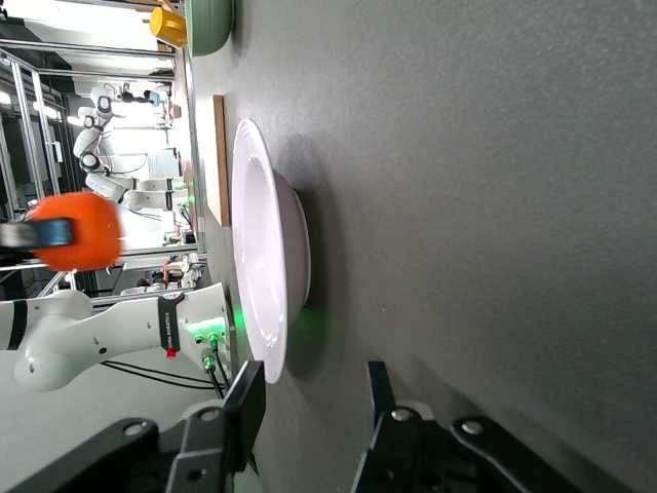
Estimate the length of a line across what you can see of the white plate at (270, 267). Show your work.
Actual size: about 15.7 cm
Opposite edges: (264, 141), (280, 373)
Apparent size = sqrt((280 - 264)^2 + (373 - 141)^2) = 233 px
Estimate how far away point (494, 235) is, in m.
0.125
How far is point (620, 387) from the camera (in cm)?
9.2
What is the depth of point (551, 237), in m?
0.106
